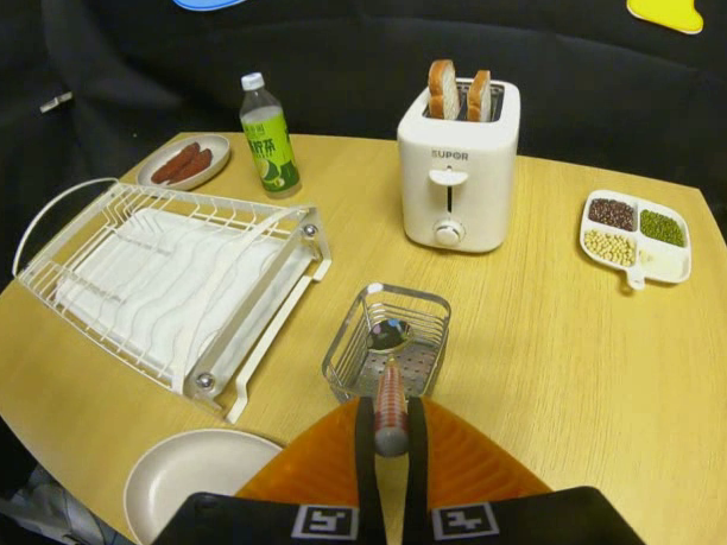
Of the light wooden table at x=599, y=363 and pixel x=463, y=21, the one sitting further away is pixel x=463, y=21.
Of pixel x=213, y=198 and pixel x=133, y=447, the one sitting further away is pixel x=213, y=198.
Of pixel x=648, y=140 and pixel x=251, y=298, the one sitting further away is pixel x=648, y=140.
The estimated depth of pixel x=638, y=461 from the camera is 22.8 centimeters.
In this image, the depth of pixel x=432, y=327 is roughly 31.8 centimeters.
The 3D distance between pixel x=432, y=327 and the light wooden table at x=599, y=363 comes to 16.6 centimeters.
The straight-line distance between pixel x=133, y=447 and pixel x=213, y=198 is 34.3 centimeters.
